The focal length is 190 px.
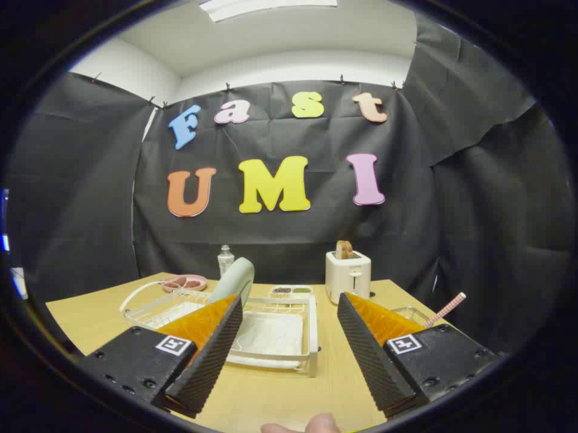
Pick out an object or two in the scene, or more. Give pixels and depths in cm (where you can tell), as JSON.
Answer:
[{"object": "wooden table", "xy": [93, 319]}, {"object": "white dish rack", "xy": [286, 336], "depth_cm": 34.4}, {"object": "clear basket", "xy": [412, 314]}]

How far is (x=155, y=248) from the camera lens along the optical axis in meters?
0.936

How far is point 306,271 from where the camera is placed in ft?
2.967

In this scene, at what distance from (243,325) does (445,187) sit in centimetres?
110.6

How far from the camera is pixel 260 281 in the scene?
90.8 centimetres

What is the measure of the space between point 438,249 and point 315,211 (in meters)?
0.754

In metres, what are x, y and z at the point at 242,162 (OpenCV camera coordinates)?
(-0.251, -0.333, 0.987)

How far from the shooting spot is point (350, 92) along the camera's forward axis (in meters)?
1.004

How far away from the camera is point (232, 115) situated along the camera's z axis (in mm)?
1023

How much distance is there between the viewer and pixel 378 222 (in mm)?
912

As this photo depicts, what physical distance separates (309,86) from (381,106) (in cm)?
50.1

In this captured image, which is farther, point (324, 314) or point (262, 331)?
point (324, 314)

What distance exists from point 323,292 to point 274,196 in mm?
563

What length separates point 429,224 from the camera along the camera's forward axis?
0.851 m

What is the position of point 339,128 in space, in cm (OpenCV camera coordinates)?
(28.5, -58.3, 97.9)

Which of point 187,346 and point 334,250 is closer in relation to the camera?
point 187,346

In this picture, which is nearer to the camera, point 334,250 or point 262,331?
point 262,331

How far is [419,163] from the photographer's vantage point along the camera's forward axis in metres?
0.881
